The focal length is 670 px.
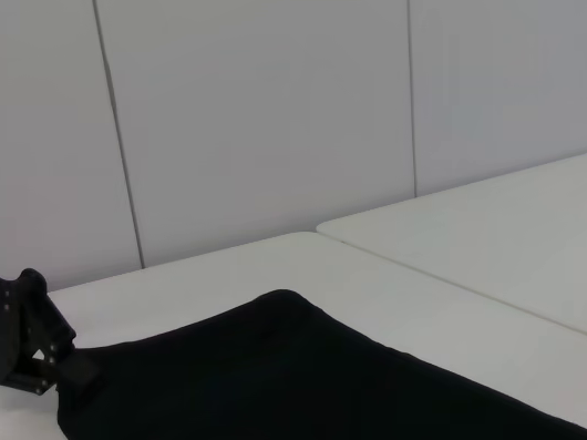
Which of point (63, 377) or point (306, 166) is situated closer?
point (63, 377)

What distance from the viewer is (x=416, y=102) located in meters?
0.913

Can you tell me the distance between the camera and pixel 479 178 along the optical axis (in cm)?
99.7

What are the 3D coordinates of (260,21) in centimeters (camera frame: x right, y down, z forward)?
(-3.8, -22.9, 78.4)

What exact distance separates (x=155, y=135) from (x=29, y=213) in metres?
0.157

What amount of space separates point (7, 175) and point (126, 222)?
0.133 meters

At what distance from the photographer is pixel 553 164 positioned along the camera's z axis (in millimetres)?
1051

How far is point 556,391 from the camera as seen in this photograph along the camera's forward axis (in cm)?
42.7

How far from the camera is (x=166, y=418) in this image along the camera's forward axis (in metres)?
0.430

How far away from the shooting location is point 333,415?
0.422 metres

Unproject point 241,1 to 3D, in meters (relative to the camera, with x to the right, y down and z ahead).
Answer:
(-0.058, -0.247, 0.768)

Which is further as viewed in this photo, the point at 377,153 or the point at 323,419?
the point at 377,153

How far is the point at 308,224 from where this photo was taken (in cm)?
87.5

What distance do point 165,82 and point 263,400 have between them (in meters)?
0.426

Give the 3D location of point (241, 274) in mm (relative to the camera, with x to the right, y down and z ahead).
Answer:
(-55, 58, 711)

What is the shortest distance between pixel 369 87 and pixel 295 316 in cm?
41.3

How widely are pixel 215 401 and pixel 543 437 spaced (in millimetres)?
203

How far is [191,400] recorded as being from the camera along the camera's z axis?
0.446 metres

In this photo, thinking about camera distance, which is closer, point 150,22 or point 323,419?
point 323,419

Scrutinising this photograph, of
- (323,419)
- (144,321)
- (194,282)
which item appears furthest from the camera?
(194,282)

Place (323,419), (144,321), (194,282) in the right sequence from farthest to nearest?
(194,282), (144,321), (323,419)

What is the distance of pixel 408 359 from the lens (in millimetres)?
482

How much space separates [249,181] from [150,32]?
0.673ft
